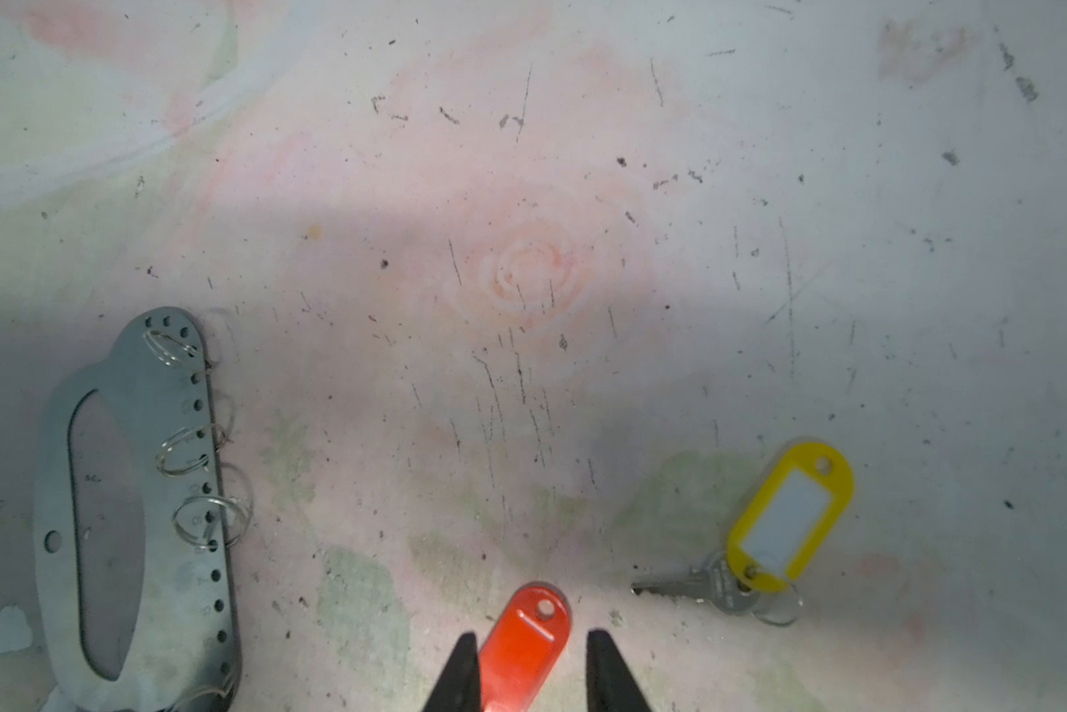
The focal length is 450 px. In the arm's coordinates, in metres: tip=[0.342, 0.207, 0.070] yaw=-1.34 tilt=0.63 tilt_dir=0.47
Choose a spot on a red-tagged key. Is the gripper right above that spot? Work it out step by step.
Red-tagged key: at (525, 660)
Where the gripper would land: (551, 587)
Gap right in the picture ≈ -0.009 m
Gap up in the picture ≈ -0.021 m
Picture right, in the arm's axes = (cos(yaw), sin(yaw)) = (cos(-1.34), sin(-1.34)) = (0.229, -0.973)
Picture up, in the arm's axes = (-sin(yaw), cos(yaw)) = (0.973, 0.229)
Move = gap right × picture right + gap up × picture up = -0.009 × (0.229, -0.973) + (-0.021) × (0.973, 0.229) = (-0.022, 0.004) m
Target = tip + move = (0.342, 0.207) + (-0.022, 0.004) = (0.320, 0.211) m
Length of the move = √((-0.022)² + 0.004²) = 0.022 m
Lined up (within 0.02 m)? 0.022 ≥ 0.02, so no
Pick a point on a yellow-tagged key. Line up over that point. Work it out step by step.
Yellow-tagged key: at (783, 527)
Where the gripper would land: (551, 587)
Gap right in the picture ≈ 0.074 m
Gap up in the picture ≈ 0.019 m
Picture right, in the arm's axes = (cos(yaw), sin(yaw)) = (cos(-1.34), sin(-1.34)) = (0.229, -0.973)
Picture up, in the arm's axes = (-sin(yaw), cos(yaw)) = (0.973, 0.229)
Move = gap right × picture right + gap up × picture up = 0.074 × (0.229, -0.973) + 0.019 × (0.973, 0.229) = (0.035, -0.068) m
Target = tip + move = (0.342, 0.207) + (0.035, -0.068) = (0.377, 0.139) m
Length of the move = √(0.035² + (-0.068)²) = 0.076 m
Lined up before the move (within 0.02 m)? 0.076 ≥ 0.02, so no
